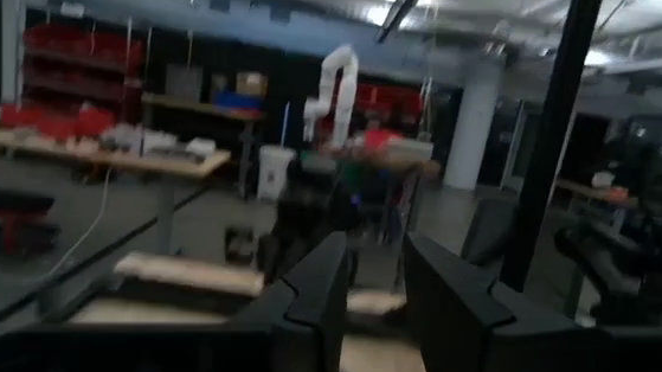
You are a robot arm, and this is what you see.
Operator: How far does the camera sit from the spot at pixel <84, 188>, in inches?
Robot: 152.9 in
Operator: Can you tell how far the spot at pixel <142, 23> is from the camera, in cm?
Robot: 477.3 cm
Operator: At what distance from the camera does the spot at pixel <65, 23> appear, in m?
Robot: 4.598 m
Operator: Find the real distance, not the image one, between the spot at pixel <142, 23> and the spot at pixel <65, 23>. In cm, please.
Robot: 82.9 cm
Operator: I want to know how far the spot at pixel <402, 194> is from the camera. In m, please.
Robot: 3.825 m
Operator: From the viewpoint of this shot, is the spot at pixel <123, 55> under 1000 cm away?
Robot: Yes
